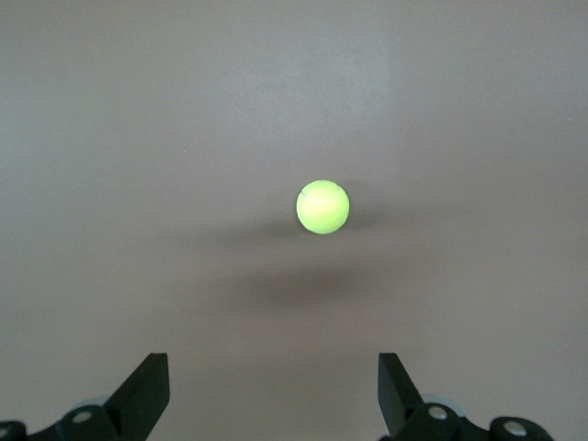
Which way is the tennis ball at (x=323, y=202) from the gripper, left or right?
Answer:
Right.
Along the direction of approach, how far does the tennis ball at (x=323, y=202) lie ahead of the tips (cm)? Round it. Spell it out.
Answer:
Twenty-seven centimetres.
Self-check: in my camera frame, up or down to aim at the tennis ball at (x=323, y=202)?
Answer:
Up.
